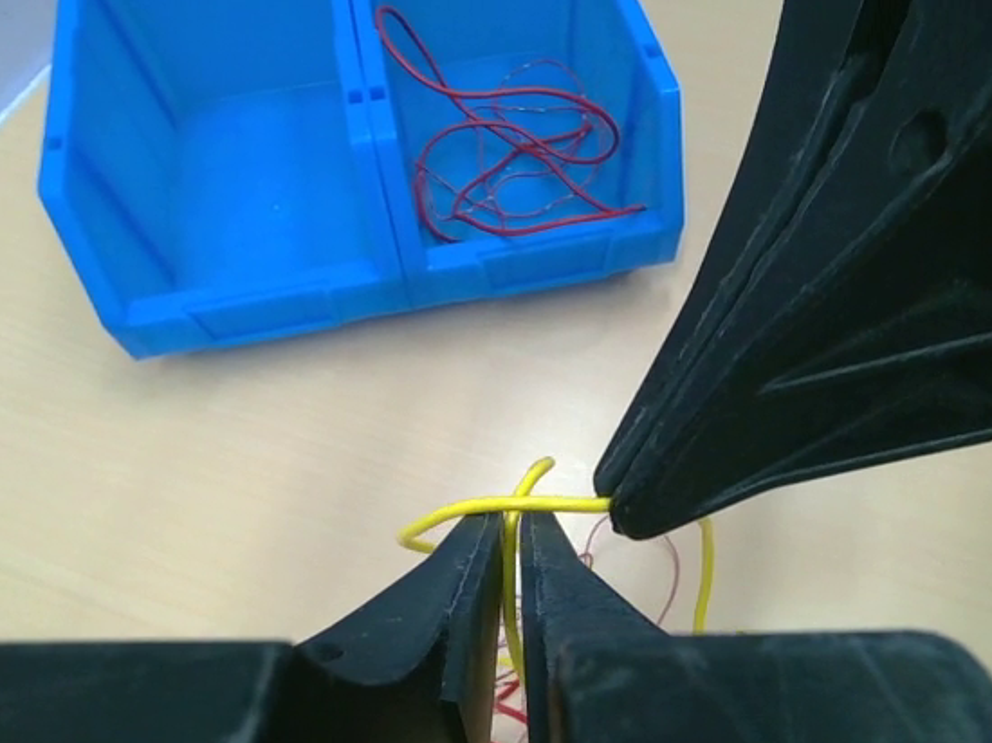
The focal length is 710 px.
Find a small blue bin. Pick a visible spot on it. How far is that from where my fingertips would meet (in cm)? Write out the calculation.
Where the fingertips would meet: pixel (511, 514), depth ~ 14.9 cm
Small blue bin: pixel (235, 137), depth ~ 47.2 cm
Ahead = object depth - fingertip depth = 47.2 - 14.9 = 32.3 cm
Right of the fingertips ~ -19.9 cm
Down from the fingertips ~ -21.8 cm
Distance = sqrt(ahead**2 + right**2 + down**2) = sqrt(32.3**2 + (-19.9)**2 + (-21.8)**2) = 43.8 cm
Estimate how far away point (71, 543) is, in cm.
35.6
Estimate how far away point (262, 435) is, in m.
0.383
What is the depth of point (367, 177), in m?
0.334
